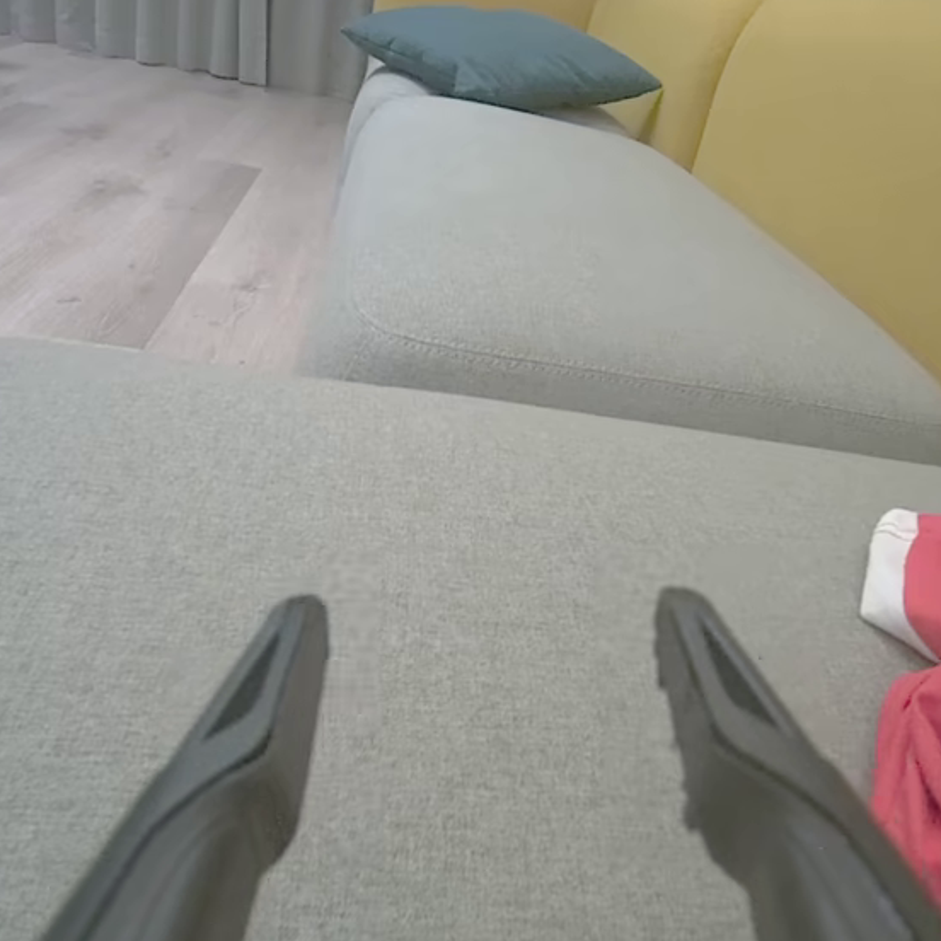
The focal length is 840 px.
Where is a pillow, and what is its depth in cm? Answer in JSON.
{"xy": [512, 60], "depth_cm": 150.8}
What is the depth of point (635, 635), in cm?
28.6
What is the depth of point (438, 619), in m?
0.275
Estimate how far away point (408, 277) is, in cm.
65.7
